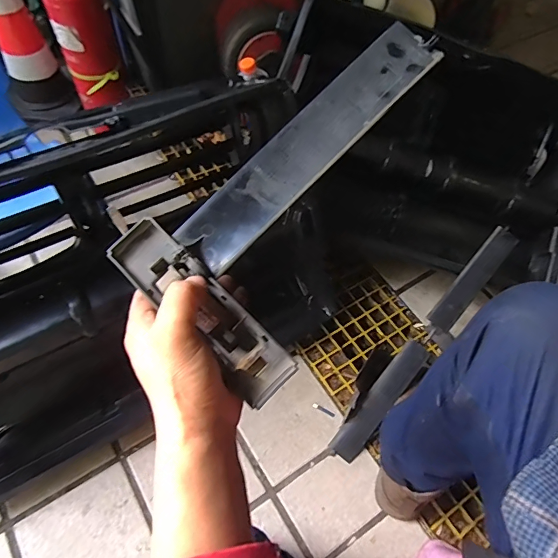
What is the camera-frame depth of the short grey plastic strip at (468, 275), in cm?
92.9
